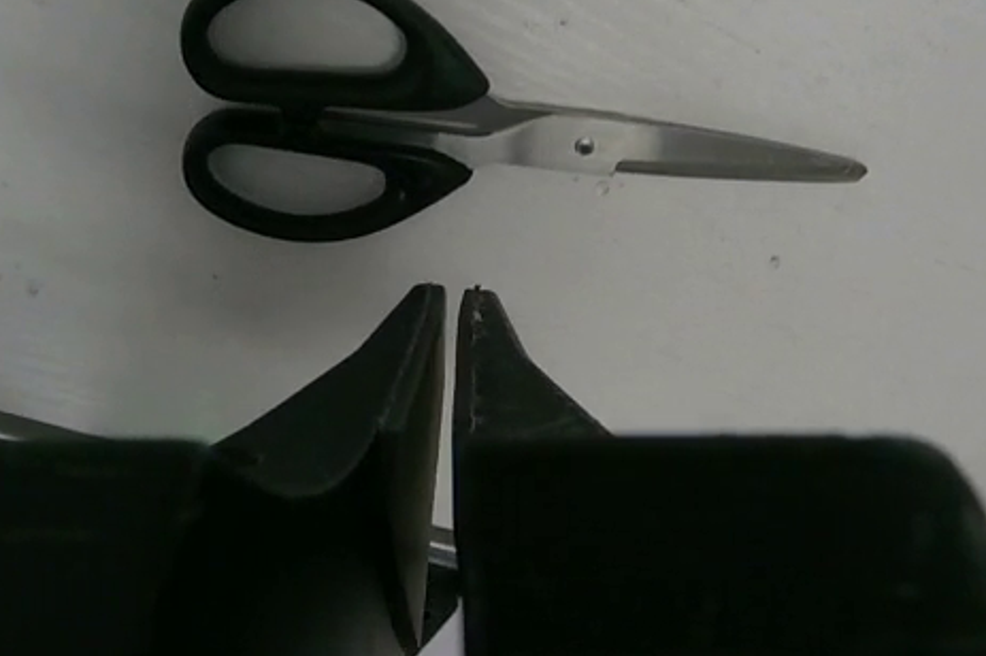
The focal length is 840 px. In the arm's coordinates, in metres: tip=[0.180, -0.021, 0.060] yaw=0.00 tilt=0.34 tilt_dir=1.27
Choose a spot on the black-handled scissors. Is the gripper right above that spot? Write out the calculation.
Black-handled scissors: at (420, 120)
Where the gripper would land: (438, 179)
Gap right in the image ≈ -0.003 m
Gap up in the image ≈ 0.014 m
Image right, in the arm's axes = (cos(yaw), sin(yaw)) = (cos(0.00), sin(0.00)) = (1.000, 0.000)
Image up, in the arm's axes = (-sin(yaw), cos(yaw)) = (0.000, 1.000)
Move = gap right * image right + gap up * image up = -0.003 * (1.000, 0.000) + 0.014 * (0.000, 1.000) = (-0.003, 0.014) m
Target = tip + move = (0.180, -0.021) + (-0.003, 0.014) = (0.177, -0.007) m
Length of the move = sqrt((-0.003)^2 + 0.014^2) = 0.014 m
Lined up (within 0.02 m)? 0.014 < 0.02, so yes
